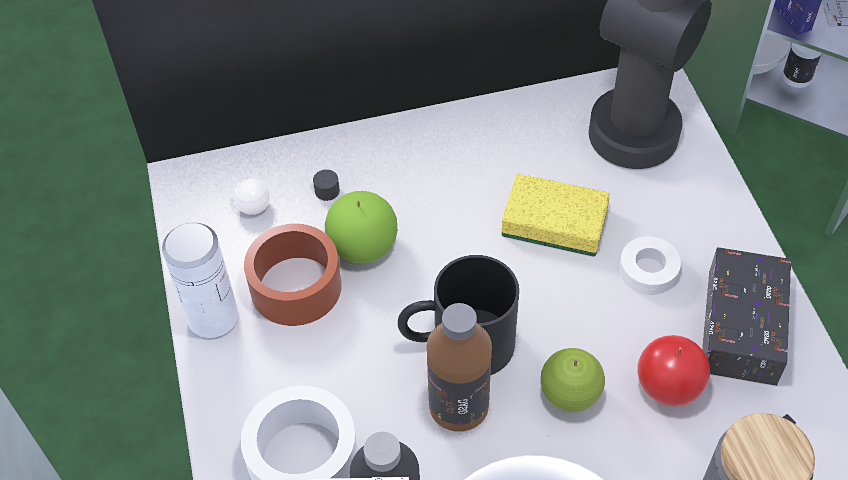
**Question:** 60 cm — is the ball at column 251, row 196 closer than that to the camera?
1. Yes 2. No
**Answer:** 2

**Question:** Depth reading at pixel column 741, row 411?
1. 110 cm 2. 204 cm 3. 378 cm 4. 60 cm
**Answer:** 1

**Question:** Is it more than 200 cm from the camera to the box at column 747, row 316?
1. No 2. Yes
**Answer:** 1

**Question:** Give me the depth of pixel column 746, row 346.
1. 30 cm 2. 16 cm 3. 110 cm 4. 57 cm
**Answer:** 3

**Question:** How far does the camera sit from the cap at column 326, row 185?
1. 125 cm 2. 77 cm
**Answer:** 1

